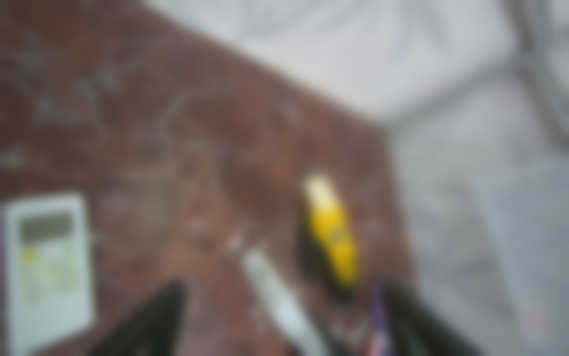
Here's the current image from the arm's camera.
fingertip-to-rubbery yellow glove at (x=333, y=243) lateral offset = right: 10.2 centimetres
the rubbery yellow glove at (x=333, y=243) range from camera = 39.7 centimetres
